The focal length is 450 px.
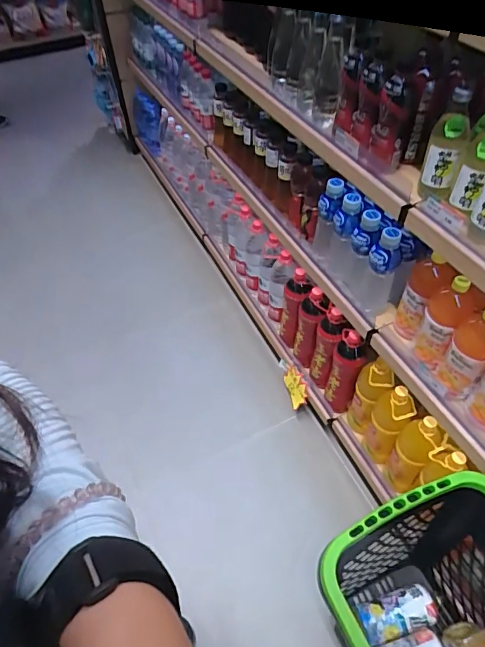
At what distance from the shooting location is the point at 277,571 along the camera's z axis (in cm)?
142.6

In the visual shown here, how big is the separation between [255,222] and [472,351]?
95.1 centimetres

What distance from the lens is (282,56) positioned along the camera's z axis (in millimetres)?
1011

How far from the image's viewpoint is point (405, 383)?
1069 mm

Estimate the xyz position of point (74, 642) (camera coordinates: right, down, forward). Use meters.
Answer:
(-0.064, 0.121, 0.173)

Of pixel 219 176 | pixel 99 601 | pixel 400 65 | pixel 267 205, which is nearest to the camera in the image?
pixel 99 601

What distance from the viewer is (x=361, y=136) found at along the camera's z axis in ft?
2.97

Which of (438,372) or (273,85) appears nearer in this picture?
(438,372)

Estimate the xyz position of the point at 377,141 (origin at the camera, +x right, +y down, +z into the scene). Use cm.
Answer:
(25.2, -34.1, 85.0)

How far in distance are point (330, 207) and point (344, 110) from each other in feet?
0.88

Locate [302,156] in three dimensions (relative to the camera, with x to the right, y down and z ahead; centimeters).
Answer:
(16.3, -45.3, 123.5)

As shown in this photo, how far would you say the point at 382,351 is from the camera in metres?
1.09

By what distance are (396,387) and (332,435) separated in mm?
415

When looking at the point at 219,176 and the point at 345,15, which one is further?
the point at 219,176

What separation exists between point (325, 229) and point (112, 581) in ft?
3.64

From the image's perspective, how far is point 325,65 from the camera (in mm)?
909

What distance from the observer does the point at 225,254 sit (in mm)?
2001

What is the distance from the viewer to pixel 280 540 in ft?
4.83

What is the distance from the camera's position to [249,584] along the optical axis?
1443 millimetres

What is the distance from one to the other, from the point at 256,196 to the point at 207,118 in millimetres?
727

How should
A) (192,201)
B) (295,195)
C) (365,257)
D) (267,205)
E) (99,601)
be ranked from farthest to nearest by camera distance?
(192,201) → (267,205) → (295,195) → (365,257) → (99,601)

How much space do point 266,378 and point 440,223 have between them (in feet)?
3.35

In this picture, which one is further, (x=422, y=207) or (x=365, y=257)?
(x=365, y=257)
